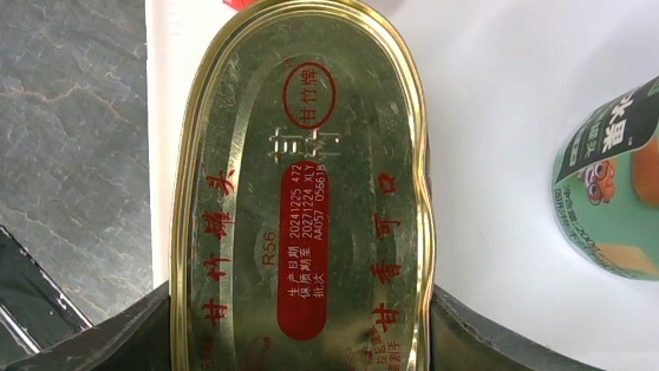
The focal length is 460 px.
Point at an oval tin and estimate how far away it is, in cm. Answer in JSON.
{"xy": [302, 230], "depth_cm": 12.2}
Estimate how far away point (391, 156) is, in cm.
12.2
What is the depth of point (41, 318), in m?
0.498
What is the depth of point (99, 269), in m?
0.497
